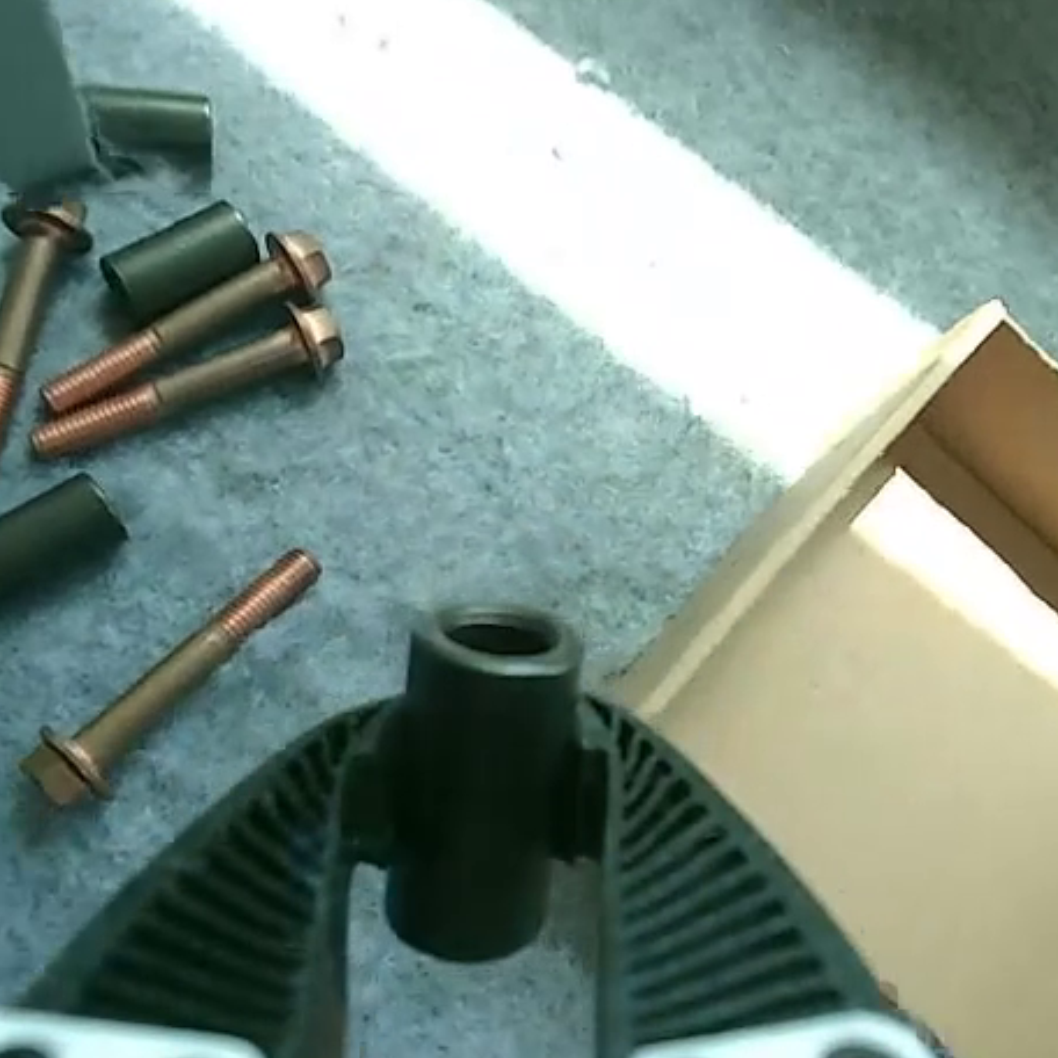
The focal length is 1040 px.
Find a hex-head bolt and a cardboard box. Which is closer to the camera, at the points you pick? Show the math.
Hex-head bolt: pixel (73, 769), depth ≈ 21.2 cm
Cardboard box: pixel (959, 676), depth ≈ 28.6 cm
Comparison: 21.2 < 28.6
Answer: hex-head bolt
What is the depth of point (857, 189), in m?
0.337
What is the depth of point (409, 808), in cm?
11.0
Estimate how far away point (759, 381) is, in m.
0.303
